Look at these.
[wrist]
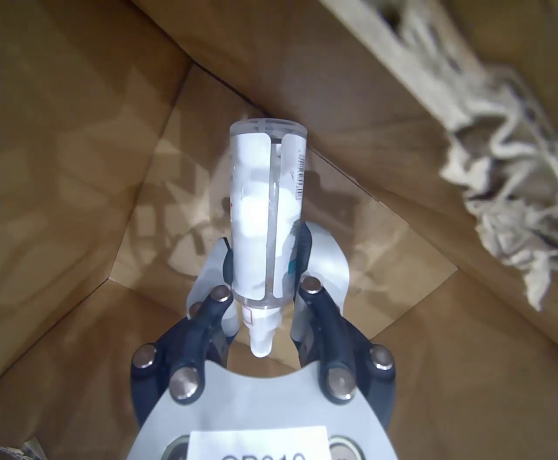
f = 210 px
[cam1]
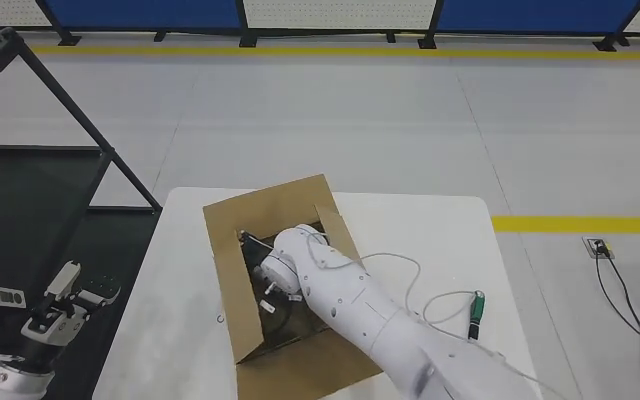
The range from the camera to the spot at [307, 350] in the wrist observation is 3 in.
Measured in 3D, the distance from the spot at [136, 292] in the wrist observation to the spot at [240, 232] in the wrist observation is 8 in.
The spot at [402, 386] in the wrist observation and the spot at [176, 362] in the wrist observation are 8 in apart.
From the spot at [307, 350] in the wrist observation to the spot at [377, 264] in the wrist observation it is 6 in.
